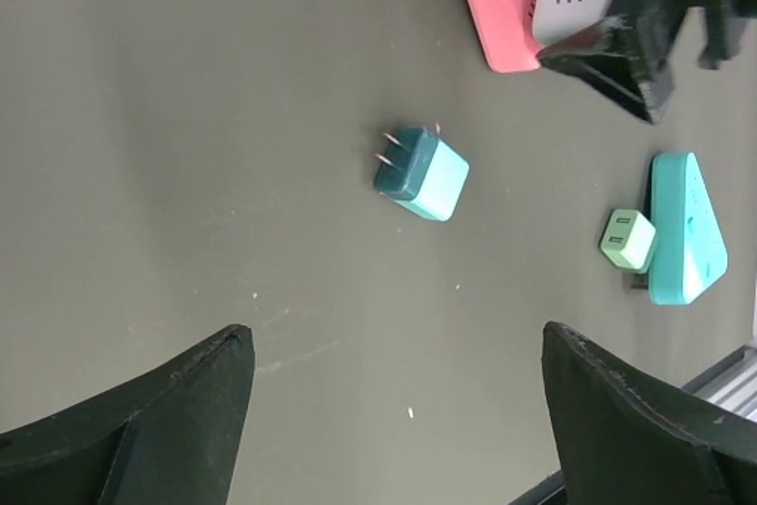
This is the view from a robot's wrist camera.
Which way — right or left — should the gripper move to line up with the cube at (627, 244)?

right

With a reach of 13cm from the fingertips, would the gripper be unable to touch the teal plug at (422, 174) without moving the arm? Return a boolean.

true

Would the fingertips overshoot the cube at (627, 244) if the gripper advanced 20cm? Return a boolean.

false

